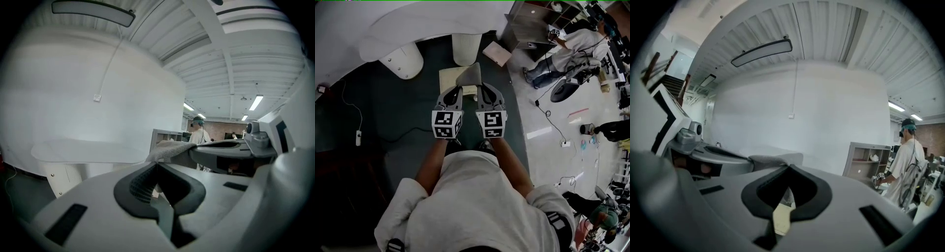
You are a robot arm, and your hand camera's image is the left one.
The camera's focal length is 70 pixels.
Prompt: Estimate the camera's range to pixel <173, 106>. Answer in a sentence.
Response: From the viewpoint of this photo, pixel <173, 106> is 5.8 ft away.

Prompt: Distance of pixel <182, 64> from the lens? Answer in a sentence.
Response: From where the picture was taken, pixel <182, 64> is about 4.5 ft away.

Prompt: what depth is pixel <165, 106> at
Answer in a sentence.
Response: The depth of pixel <165, 106> is 5.3 ft.

Prompt: Find the distance between pixel <190, 79> and the camera. Answer in a sentence.
Response: The camera is separated from pixel <190, 79> by 6.2 ft.

Prompt: how far between pixel <106, 75> and pixel <190, 79>
Answer in a sentence.
Response: Taking depth into account, pixel <106, 75> and pixel <190, 79> are 7.0 ft apart.

Prompt: Please determine how far apart pixel <134, 106> and pixel <182, 64> are. Answer in a sentence.
Response: The vector from pixel <134, 106> to pixel <182, 64> has a length of 4.9 ft.

Prompt: what's the real distance pixel <165, 106> to pixel <135, 80>
Answer in a sentence.
Response: As the crow flies, pixel <165, 106> to pixel <135, 80> is 2.7 ft.

